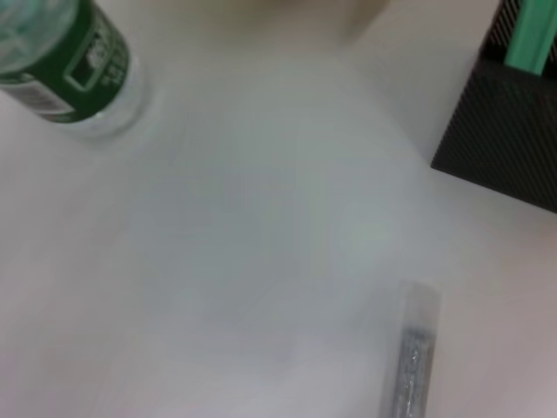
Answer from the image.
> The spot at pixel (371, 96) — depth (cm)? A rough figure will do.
27
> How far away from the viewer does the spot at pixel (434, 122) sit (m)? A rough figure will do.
0.27
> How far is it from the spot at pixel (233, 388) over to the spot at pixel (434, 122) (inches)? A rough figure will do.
6
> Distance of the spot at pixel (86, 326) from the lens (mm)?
265
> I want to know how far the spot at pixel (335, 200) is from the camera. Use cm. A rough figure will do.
26
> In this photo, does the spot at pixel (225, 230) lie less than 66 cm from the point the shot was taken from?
yes
